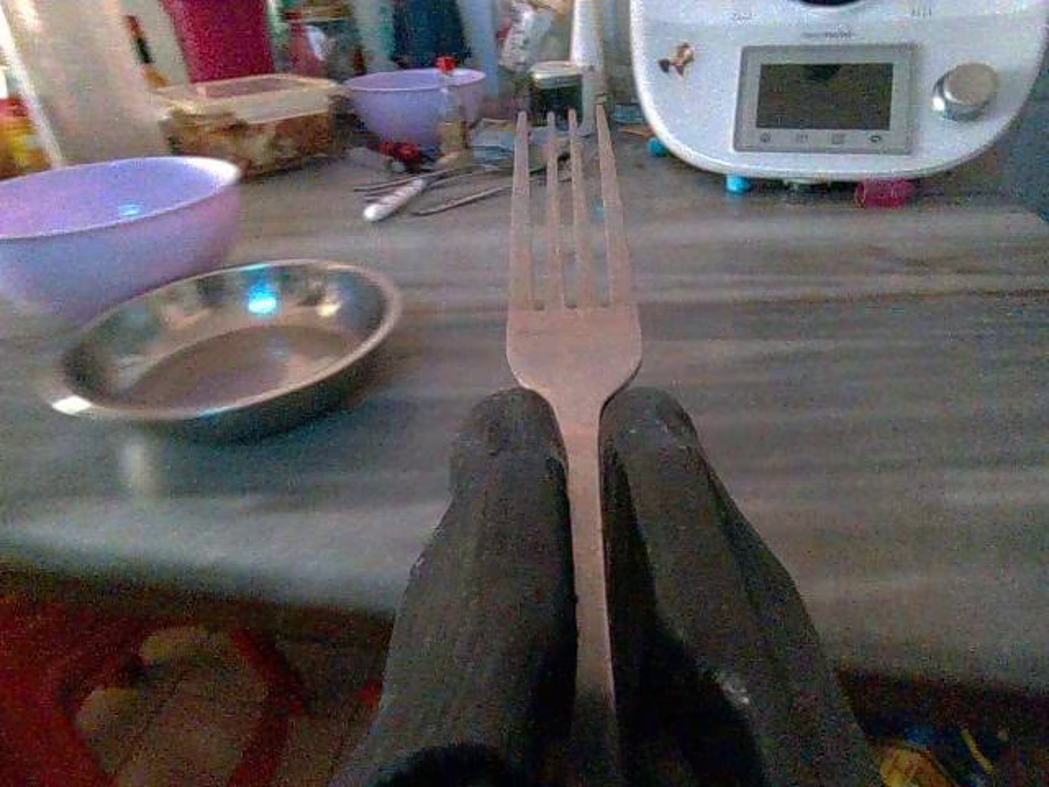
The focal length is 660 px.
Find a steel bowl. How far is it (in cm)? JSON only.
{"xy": [235, 353], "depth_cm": 31.1}
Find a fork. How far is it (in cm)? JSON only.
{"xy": [574, 353], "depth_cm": 11.5}
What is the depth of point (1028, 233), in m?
0.403
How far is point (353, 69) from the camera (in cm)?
81.4
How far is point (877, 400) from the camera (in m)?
0.257
